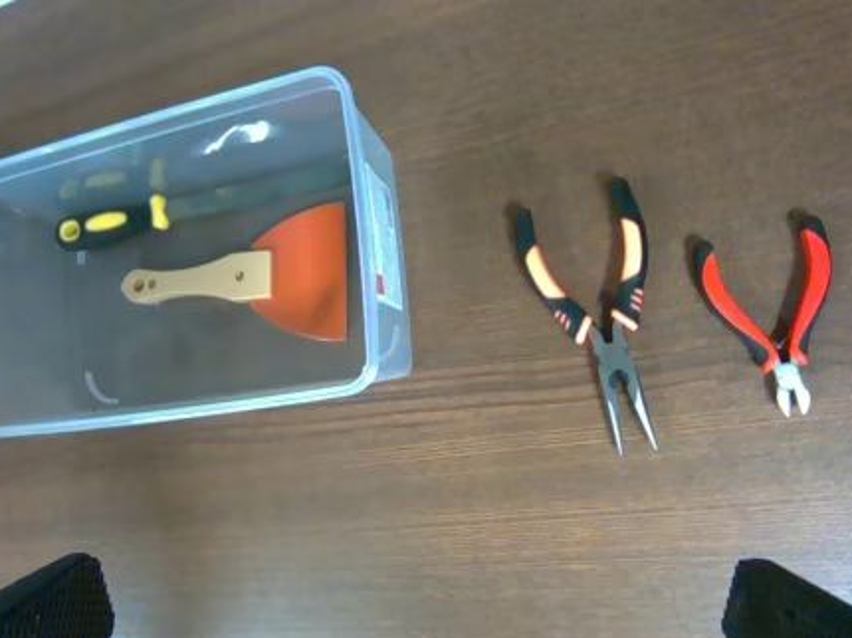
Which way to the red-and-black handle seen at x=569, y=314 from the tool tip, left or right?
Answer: Right.
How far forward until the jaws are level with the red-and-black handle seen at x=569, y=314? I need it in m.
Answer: 0.296 meters.
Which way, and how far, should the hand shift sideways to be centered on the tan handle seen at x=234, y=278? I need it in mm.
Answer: 133 millimeters to the left.
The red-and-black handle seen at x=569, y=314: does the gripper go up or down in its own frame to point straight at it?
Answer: Down.
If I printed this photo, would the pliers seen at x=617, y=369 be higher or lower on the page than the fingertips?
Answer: Higher.
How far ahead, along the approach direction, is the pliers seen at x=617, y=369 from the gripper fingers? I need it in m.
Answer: 0.278 meters.
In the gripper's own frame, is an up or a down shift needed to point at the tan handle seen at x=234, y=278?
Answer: Down.
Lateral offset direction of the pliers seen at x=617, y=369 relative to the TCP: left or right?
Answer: Right.
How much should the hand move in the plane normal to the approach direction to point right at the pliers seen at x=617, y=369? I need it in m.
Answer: 0.119 meters to the right, then 0.097 meters down.
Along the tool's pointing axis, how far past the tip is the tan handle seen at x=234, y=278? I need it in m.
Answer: 0.370 meters.
